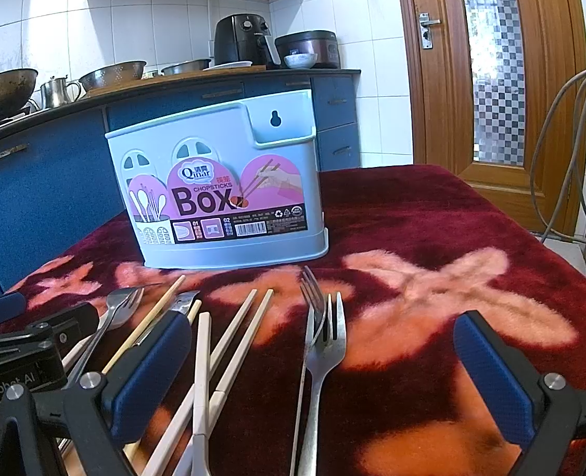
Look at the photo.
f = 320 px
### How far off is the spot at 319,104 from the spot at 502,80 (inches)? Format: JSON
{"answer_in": 33.3}

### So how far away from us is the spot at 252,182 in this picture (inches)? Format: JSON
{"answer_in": 10.0}

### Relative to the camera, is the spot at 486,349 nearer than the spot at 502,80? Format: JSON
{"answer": true}

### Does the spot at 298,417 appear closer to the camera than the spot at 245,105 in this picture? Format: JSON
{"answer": true}

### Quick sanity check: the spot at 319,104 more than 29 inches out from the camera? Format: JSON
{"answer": true}

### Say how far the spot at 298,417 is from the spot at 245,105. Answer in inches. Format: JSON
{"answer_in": 8.2}

